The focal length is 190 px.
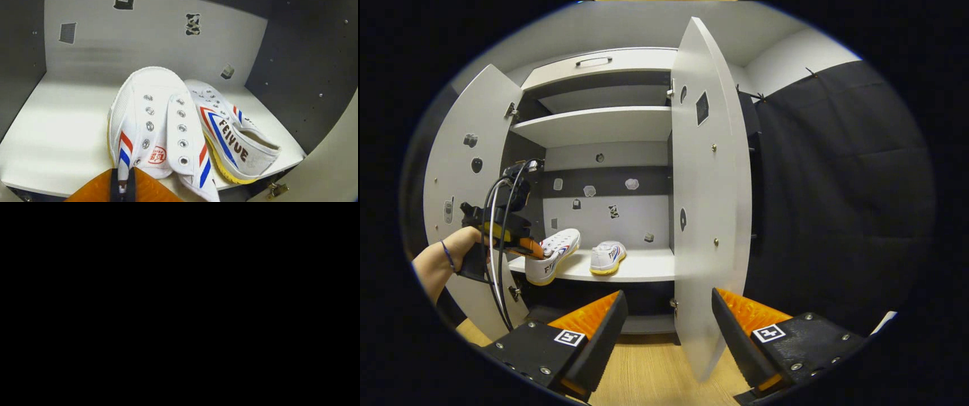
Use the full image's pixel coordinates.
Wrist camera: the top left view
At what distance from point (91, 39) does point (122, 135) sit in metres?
0.259

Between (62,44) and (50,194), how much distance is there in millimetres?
301

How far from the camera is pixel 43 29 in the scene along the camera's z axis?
254 millimetres

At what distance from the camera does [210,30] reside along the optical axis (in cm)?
37.4

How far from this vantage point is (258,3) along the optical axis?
36.7cm

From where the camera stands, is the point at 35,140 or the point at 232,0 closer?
the point at 35,140

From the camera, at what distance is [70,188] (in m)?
0.148

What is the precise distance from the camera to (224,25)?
1.237 ft

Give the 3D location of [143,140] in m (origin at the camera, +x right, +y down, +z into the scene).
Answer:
(-0.029, 0.040, 0.157)

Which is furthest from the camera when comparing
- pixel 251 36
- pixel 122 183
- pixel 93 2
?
pixel 251 36

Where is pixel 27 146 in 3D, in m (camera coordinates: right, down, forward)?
(-0.177, 0.070, 0.167)

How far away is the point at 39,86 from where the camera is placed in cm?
27.1

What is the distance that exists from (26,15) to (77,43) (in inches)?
5.03

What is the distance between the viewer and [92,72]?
13.76 inches

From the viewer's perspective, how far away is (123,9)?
0.292 meters

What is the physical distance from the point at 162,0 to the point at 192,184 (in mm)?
332

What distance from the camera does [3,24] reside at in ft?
0.410

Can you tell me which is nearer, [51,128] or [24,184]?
[24,184]

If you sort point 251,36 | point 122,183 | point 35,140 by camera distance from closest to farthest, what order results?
point 122,183 → point 35,140 → point 251,36

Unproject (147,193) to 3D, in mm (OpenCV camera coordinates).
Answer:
(-15, 64, 101)

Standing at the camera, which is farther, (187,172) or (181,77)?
(181,77)

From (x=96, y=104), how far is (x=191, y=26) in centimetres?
25.3

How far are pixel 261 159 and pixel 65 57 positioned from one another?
380mm
